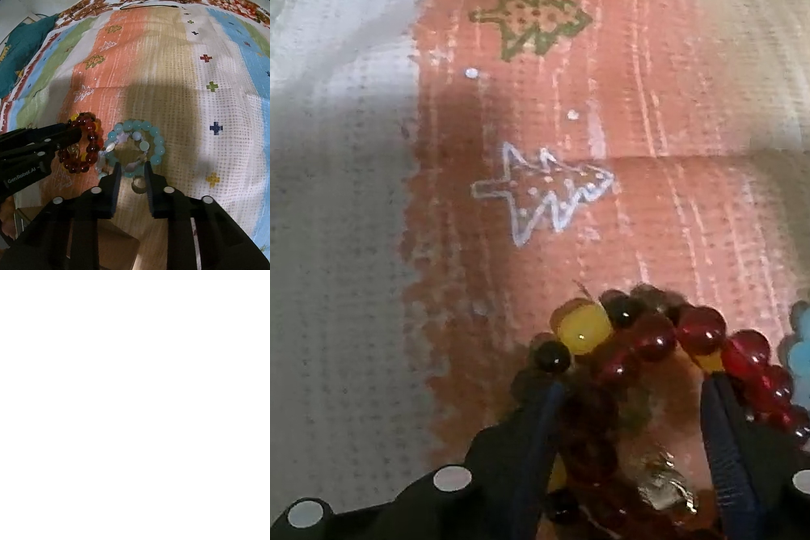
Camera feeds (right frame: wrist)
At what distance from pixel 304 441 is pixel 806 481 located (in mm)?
123

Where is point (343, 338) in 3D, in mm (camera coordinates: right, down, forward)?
(-56, 19, 133)

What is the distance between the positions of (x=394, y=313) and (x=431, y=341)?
14 millimetres

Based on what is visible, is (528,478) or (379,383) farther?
(379,383)

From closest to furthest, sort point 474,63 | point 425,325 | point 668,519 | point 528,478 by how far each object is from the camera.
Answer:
point 528,478 → point 668,519 → point 425,325 → point 474,63

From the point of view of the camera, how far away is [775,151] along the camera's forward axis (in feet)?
0.532

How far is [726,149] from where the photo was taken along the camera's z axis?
6.35 inches

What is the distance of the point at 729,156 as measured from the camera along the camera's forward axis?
0.525 feet

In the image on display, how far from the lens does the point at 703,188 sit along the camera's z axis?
154 mm

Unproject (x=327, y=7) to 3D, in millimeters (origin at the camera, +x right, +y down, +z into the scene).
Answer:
(-94, -107, 174)

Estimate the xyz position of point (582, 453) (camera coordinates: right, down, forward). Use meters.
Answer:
(0.010, 0.047, 0.122)

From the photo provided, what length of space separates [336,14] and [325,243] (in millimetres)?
101

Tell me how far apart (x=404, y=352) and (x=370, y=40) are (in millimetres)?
111

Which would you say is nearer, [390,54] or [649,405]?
[649,405]

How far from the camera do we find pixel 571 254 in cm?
14.5

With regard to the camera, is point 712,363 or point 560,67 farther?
point 560,67

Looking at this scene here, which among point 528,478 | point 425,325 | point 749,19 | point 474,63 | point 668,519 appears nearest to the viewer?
point 528,478

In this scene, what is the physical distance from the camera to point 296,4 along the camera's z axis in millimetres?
174

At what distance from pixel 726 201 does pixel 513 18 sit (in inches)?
3.91

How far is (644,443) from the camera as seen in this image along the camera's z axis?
12.8 centimetres

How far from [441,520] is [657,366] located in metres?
0.082

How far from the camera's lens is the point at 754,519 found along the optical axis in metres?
0.066

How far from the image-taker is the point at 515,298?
0.140 m
